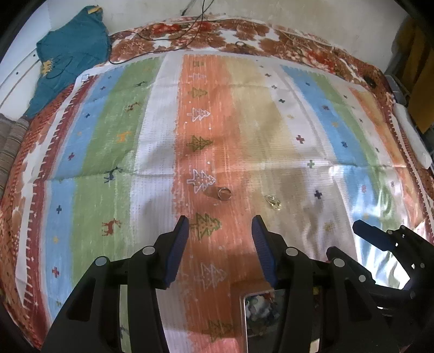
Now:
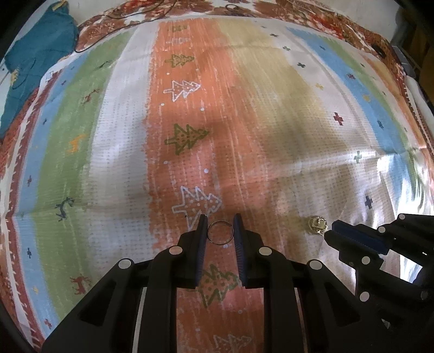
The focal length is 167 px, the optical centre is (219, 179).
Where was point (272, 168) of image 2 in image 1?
[246, 164]
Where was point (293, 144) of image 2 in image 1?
[262, 153]
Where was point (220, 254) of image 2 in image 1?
[211, 208]
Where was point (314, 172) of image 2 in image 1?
[274, 170]
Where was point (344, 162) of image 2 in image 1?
[298, 166]
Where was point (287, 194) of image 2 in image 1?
[254, 180]
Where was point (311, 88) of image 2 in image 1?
[283, 118]
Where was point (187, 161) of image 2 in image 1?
[198, 156]
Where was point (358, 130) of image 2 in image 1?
[316, 147]
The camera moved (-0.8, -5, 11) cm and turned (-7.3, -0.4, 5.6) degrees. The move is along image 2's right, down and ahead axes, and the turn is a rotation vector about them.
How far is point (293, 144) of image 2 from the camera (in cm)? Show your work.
In image 1: (262, 153)
Lens distortion: too large to triangulate
Estimated depth ≈ 15.4 cm
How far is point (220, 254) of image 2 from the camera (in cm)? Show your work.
In image 1: (211, 208)
Lens distortion: too large to triangulate
Estimated depth ≈ 12.5 cm
